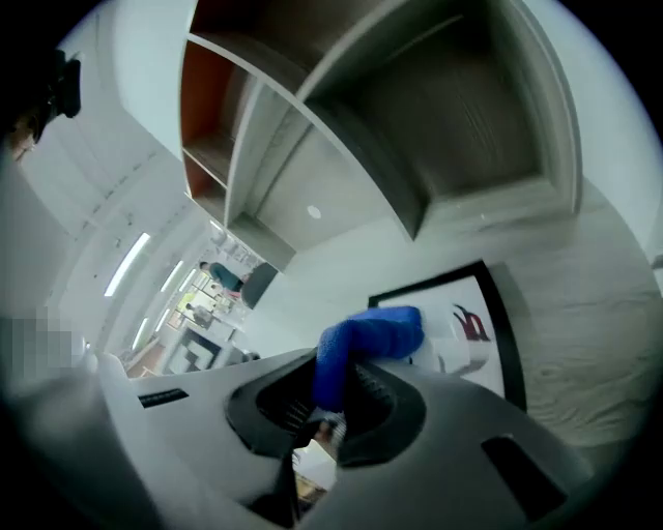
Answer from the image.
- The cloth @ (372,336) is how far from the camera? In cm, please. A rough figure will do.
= 10
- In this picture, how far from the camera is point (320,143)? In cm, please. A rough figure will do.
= 29
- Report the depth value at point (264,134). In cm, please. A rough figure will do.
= 25
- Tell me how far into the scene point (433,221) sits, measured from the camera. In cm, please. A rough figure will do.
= 24
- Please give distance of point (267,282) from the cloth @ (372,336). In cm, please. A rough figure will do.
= 106
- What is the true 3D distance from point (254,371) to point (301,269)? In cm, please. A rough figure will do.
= 51
